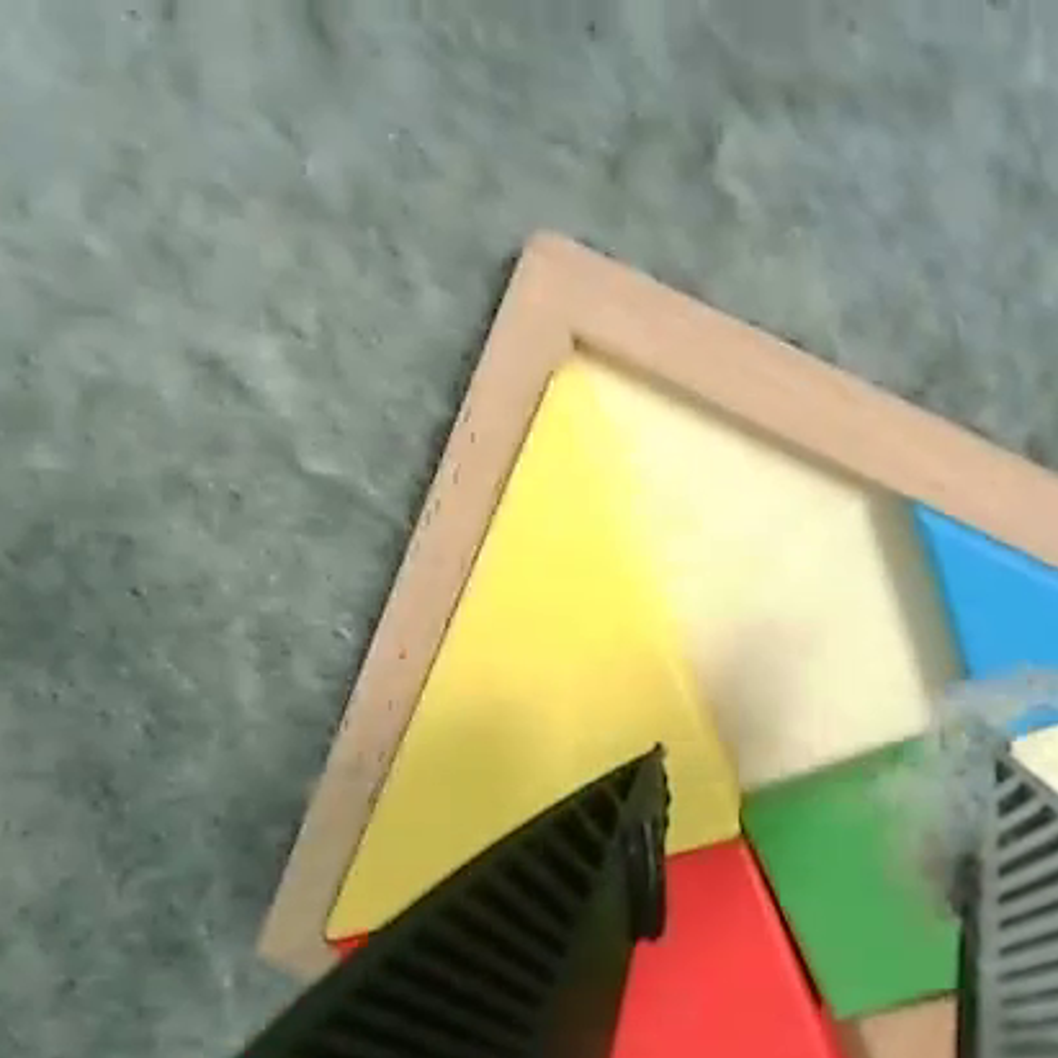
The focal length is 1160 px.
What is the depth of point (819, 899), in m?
0.17
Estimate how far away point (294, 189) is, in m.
0.15
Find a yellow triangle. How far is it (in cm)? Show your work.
Pixel: (557, 680)
Opposite edges: (442, 648), (730, 766)
Span in pixels = √((730 - 442)² + (766 - 648)²) = 311 px
Actual span ≈ 4.4 cm
Distance from the camera = focal length × actual span / span in pixels = 1160 × 4.4 / 311 = 16.4 cm
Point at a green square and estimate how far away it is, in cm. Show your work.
Pixel: (879, 940)
Opposite edges: (826, 771), (893, 1006)
Span in pixels = √((893 - 826)² + (1006 - 771)²) = 244 px
Actual span ≈ 3.7 cm
Distance from the camera = focal length × actual span / span in pixels = 1160 × 3.7 / 244 = 17.6 cm
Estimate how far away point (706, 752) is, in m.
0.16
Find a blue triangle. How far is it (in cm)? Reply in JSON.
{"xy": [1020, 616], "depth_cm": 15.1}
